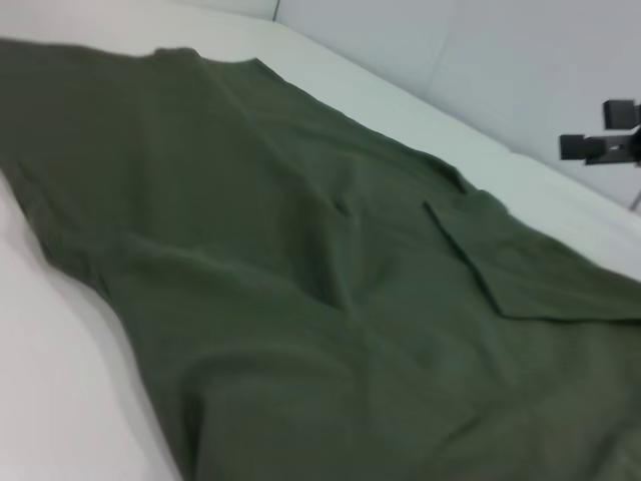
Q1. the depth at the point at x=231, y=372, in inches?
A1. Maybe 11.6 in.

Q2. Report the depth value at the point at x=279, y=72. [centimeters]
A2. 88.1 cm.

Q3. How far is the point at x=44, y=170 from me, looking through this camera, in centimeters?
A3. I'd estimate 41.1 cm.

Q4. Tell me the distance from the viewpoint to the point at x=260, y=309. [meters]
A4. I'd estimate 0.347 m.

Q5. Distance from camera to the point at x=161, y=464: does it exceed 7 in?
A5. Yes

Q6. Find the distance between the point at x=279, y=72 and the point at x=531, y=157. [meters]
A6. About 0.404 m.

